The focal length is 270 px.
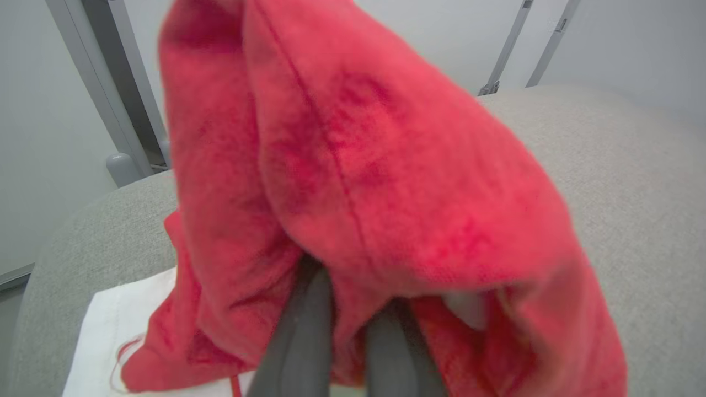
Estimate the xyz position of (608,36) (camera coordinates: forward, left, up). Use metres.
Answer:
(0.652, -0.662, 0.413)

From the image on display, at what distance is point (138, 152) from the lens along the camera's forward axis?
1.474 ft

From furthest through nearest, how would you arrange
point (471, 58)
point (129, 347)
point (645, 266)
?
point (471, 58)
point (645, 266)
point (129, 347)

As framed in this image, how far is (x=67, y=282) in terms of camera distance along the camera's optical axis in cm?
15.9

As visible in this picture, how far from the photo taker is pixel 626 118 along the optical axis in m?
0.439

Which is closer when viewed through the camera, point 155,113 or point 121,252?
point 121,252

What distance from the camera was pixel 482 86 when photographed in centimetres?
97.2

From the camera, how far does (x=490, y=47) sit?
0.853 metres

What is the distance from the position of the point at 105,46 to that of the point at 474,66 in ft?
3.037

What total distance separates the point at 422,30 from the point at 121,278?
0.749m

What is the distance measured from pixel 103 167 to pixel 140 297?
1.342 ft

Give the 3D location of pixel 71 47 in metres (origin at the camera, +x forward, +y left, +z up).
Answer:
(0.322, 0.356, 0.190)

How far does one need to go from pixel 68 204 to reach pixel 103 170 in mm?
81

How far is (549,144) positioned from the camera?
31.9 cm

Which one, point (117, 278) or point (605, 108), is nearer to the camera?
point (117, 278)

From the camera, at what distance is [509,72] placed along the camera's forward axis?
902mm

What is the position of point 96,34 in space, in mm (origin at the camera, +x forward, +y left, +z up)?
(329, 329, 210)

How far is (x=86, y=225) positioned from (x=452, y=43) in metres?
0.857

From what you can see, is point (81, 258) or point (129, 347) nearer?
point (129, 347)

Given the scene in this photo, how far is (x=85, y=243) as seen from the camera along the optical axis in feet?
0.590

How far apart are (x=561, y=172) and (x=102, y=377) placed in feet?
1.269

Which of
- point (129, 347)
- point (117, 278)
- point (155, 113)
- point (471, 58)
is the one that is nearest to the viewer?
point (129, 347)

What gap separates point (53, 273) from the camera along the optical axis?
0.164 metres
